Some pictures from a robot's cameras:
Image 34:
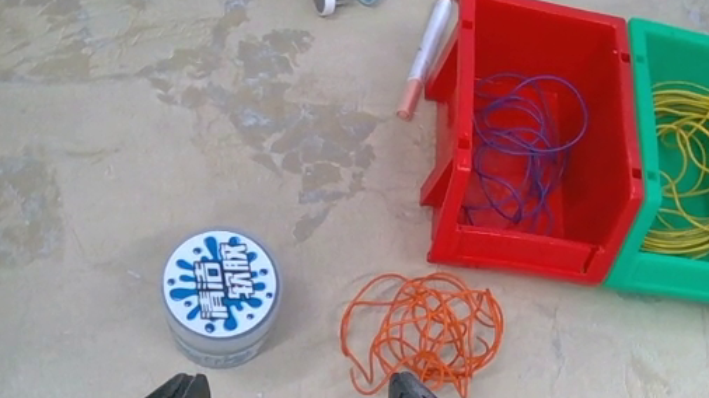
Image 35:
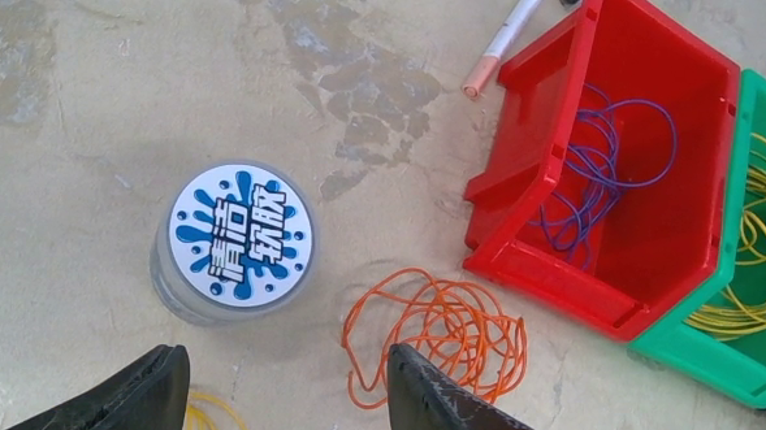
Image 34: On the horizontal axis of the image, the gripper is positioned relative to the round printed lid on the right.
